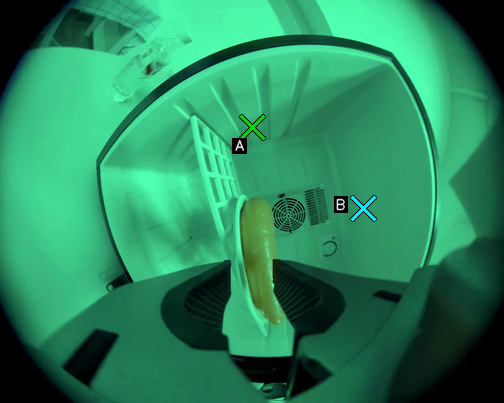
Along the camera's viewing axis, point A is 17.3 cm out.
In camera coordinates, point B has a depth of 17.3 cm.
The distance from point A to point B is 24.4 cm.
